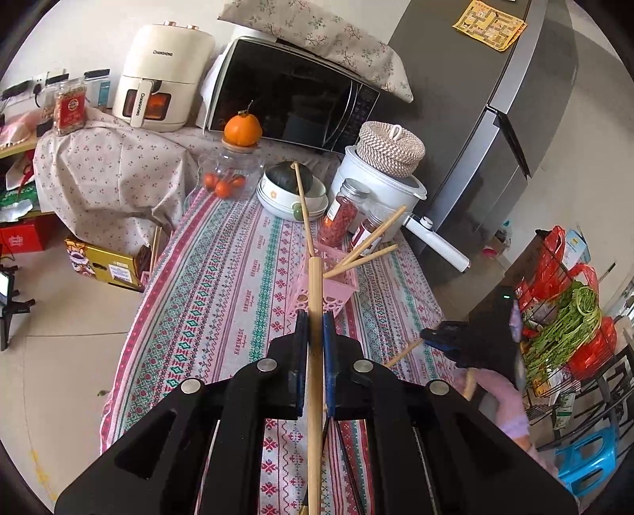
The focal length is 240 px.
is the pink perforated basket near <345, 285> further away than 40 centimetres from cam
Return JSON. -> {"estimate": false}
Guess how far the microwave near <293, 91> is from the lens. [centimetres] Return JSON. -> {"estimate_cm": 51.7}
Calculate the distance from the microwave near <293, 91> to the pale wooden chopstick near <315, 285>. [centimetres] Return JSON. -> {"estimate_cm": 59.2}
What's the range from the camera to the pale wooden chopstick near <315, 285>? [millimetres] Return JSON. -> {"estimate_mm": 127}
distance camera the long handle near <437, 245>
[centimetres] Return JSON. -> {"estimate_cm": 57.5}
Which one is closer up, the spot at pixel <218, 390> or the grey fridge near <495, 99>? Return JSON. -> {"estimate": "spot at pixel <218, 390>"}
